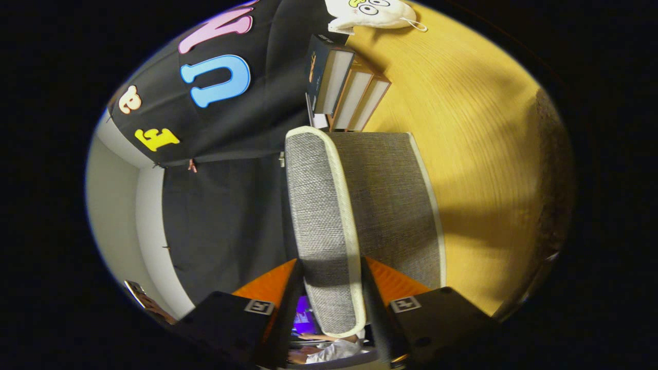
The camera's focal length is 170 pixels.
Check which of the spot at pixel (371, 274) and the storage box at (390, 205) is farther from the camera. storage box at (390, 205)
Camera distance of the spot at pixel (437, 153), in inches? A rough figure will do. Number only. 7
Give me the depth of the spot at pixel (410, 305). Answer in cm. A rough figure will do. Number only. 6
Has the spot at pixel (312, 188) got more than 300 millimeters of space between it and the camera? no
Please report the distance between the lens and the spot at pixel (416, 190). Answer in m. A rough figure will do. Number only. 0.19
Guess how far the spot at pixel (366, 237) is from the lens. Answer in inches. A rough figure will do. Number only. 6
